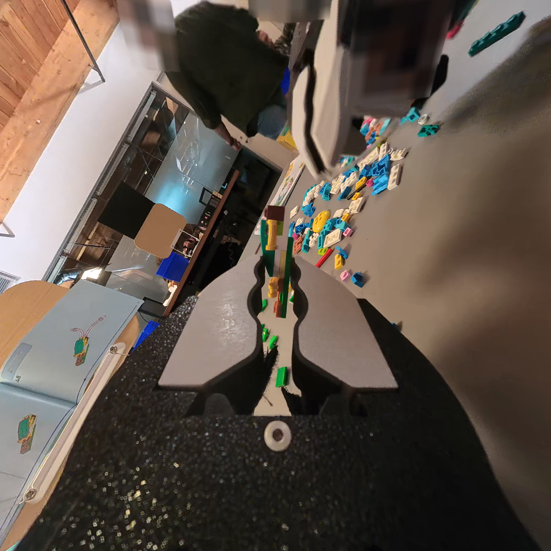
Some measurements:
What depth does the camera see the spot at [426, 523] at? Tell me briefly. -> The depth is 39 millimetres.
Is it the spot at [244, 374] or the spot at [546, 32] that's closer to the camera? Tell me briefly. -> That would be the spot at [244, 374].
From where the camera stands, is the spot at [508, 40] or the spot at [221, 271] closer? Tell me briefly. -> The spot at [508, 40].
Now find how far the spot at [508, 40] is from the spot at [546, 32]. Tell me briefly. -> It comes to 31 millimetres.
